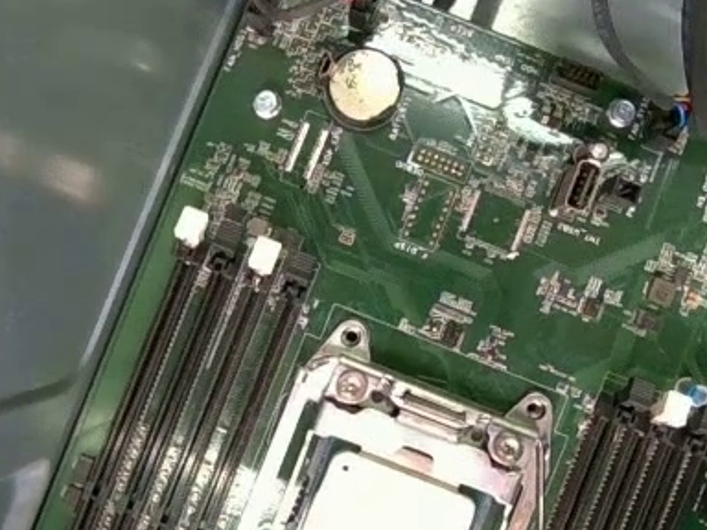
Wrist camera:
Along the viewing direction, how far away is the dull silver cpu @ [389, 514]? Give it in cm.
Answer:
Approx. 19.5 centimeters.
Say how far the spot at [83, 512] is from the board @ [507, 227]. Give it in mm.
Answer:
Approx. 142 millimeters.
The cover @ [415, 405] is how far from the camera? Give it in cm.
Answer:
Approx. 19.8 centimeters.
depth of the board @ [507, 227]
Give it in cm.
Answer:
Approx. 20.7 centimeters.
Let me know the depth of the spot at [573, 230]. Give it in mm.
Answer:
Approx. 207 millimeters.
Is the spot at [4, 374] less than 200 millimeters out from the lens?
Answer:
Yes.
